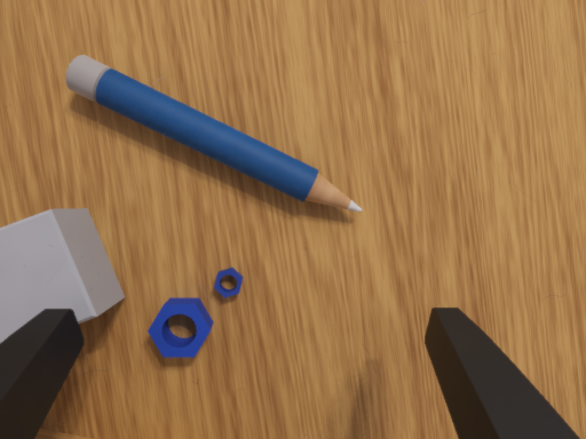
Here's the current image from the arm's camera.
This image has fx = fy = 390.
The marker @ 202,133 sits 13.5 centimeters from the camera.
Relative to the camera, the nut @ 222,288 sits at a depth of 14.8 centimeters.
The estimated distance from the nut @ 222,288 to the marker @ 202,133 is 5.8 centimeters.
